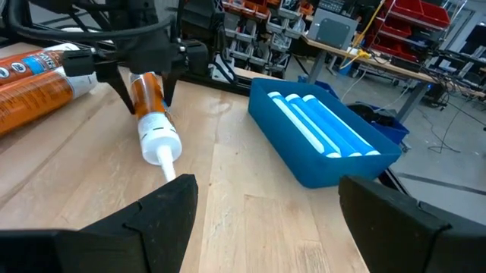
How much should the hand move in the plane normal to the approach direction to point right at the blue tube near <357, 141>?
Right 18.5 centimetres / down 10.0 centimetres
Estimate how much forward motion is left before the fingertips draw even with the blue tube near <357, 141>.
~30.2 centimetres
